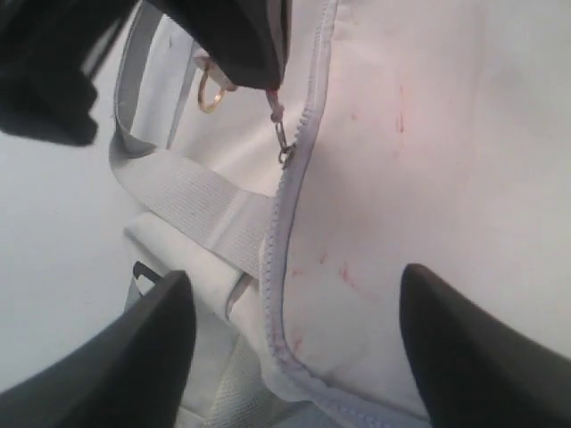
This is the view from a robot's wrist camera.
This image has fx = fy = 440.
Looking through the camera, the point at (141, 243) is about 27.9 cm away.
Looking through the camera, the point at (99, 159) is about 28.7 cm away.
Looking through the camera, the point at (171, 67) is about 29.5 cm away.
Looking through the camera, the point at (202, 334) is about 26.7 cm away.
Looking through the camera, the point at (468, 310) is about 9.0 cm away.
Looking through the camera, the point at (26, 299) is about 27.8 cm away.
